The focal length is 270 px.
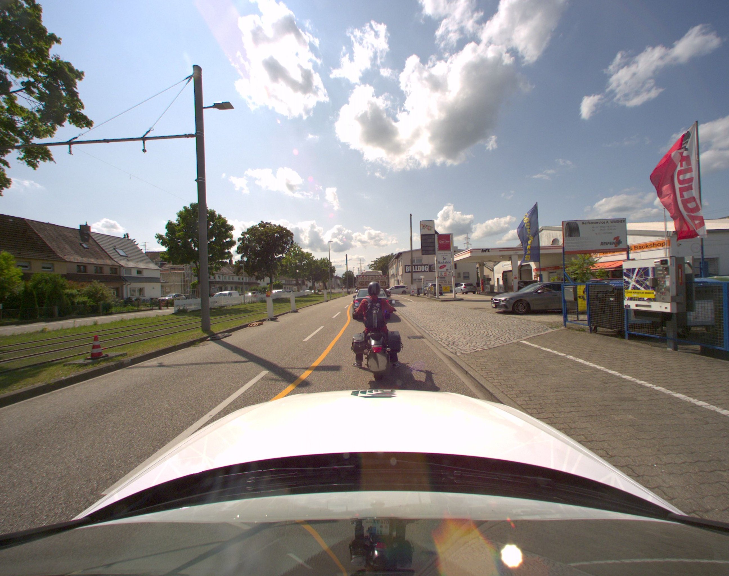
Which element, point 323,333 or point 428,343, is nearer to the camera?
point 428,343

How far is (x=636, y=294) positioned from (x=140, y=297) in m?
51.1

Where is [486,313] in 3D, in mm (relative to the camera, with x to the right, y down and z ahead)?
(5569, 1251, 12938)

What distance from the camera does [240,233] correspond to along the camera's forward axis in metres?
40.9

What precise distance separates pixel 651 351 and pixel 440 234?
70.1 ft

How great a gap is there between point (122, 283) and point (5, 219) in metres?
11.3

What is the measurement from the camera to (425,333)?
8609 millimetres

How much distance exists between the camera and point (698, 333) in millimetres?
4901

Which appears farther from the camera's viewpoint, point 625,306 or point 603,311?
point 603,311

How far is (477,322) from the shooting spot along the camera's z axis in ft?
32.4

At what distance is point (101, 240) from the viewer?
37.9m

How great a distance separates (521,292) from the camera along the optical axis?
12.3 meters

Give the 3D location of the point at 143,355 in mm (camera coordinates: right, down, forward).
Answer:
(-5586, 1673, 6724)

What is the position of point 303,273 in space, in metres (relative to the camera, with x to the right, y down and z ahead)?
(-15.46, -2.99, 64.04)

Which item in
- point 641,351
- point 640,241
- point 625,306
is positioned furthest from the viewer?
point 640,241

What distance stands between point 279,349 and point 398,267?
175ft

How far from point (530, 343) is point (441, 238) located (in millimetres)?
20193

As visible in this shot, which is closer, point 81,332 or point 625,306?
point 625,306

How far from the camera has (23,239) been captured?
28.2 m

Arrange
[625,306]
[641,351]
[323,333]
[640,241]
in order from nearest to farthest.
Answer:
1. [641,351]
2. [625,306]
3. [323,333]
4. [640,241]

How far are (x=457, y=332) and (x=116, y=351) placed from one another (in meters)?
9.75

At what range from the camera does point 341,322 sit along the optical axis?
39.5 ft

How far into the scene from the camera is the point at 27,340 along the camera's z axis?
10.4 metres
